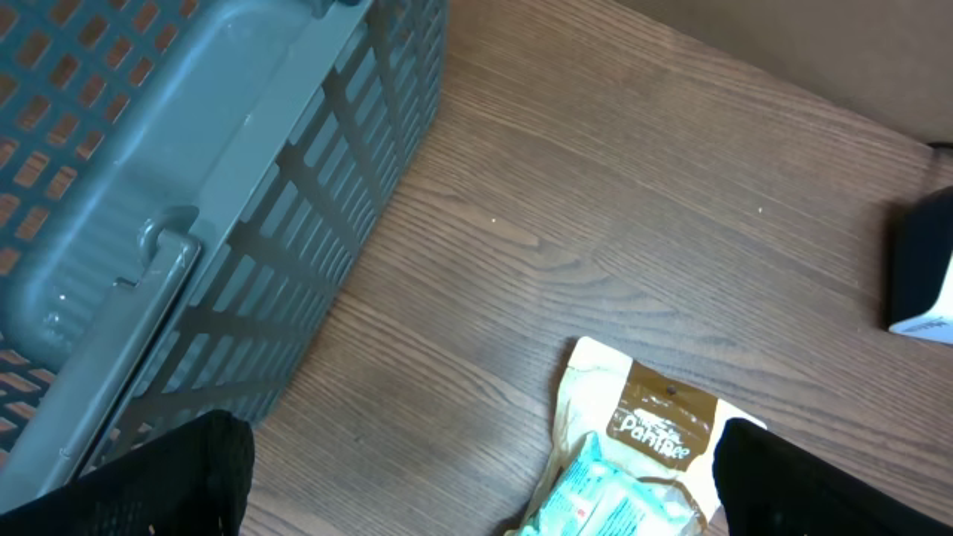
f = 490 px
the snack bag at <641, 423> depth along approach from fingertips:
19.5 centimeters.
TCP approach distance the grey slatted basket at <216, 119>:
36.3 centimeters.
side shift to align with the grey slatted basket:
22.9 centimeters to the left.
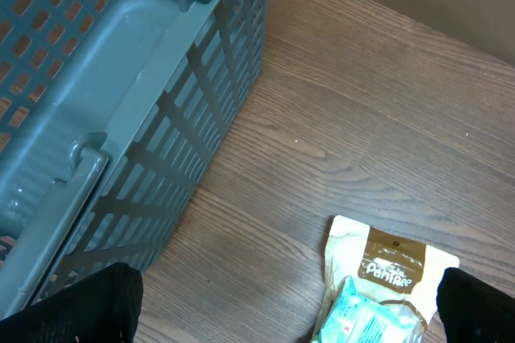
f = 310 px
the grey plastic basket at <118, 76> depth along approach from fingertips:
37.1 centimeters.
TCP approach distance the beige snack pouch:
20.0 centimeters.
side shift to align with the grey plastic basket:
23.3 centimeters to the left.
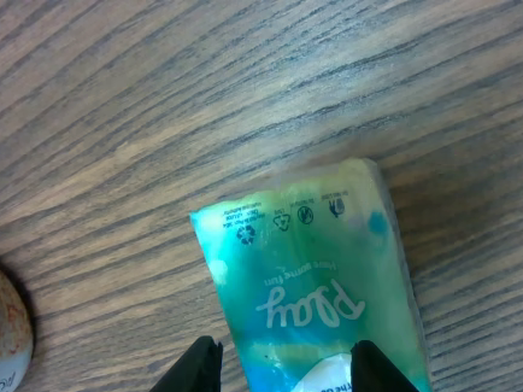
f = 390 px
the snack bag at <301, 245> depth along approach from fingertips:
0.7 centimeters.
